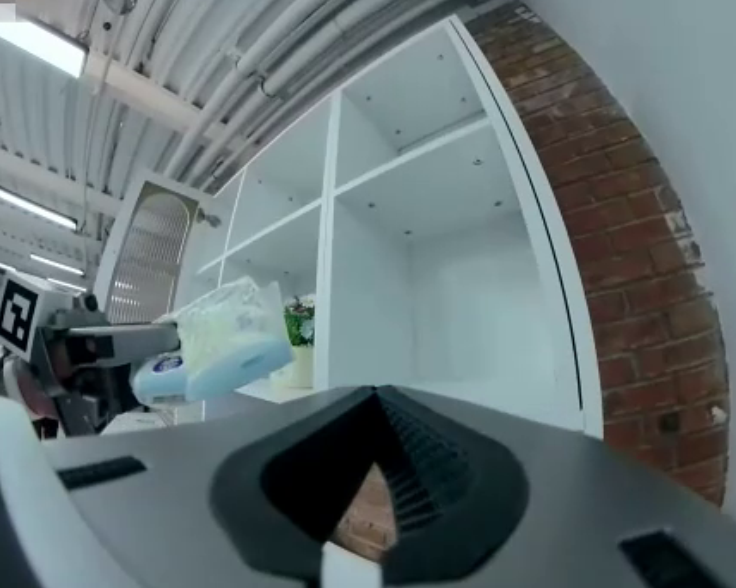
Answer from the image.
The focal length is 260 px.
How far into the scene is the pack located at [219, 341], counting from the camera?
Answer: Close to 19.0 cm.
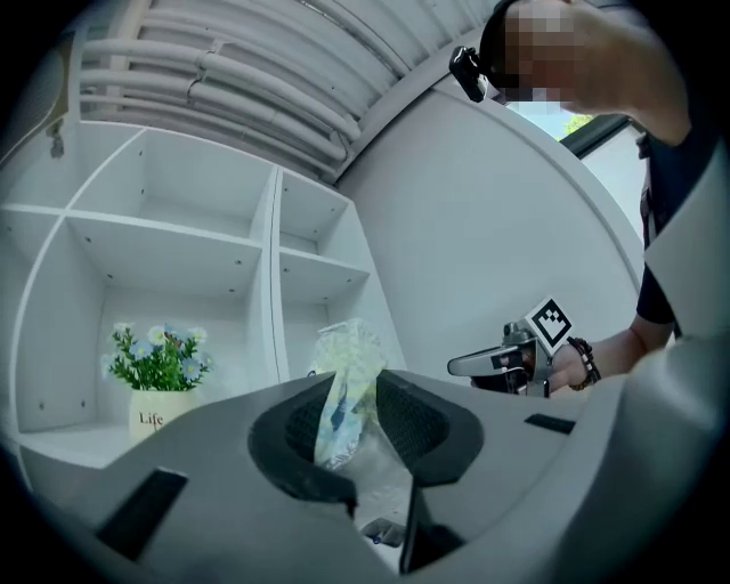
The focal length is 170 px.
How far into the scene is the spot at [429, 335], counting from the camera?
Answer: Close to 67.5 cm.
